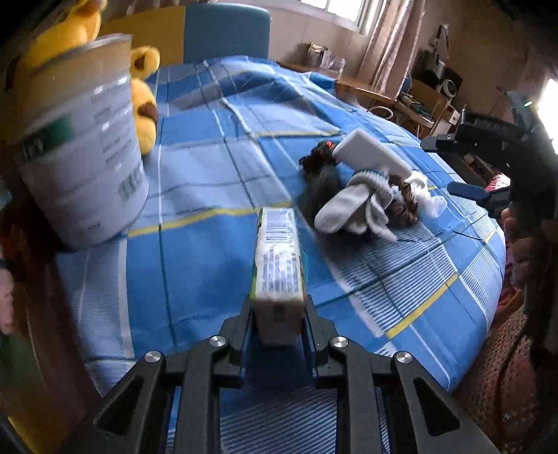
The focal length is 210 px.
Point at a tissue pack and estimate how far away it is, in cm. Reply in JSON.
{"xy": [277, 265], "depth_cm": 9.7}
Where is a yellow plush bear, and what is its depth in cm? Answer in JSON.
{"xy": [141, 101], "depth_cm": 18.5}
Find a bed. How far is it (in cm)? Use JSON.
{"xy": [195, 265], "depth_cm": 15.5}
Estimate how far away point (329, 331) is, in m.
0.083
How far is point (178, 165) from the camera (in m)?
0.224
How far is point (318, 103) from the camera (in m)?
0.403
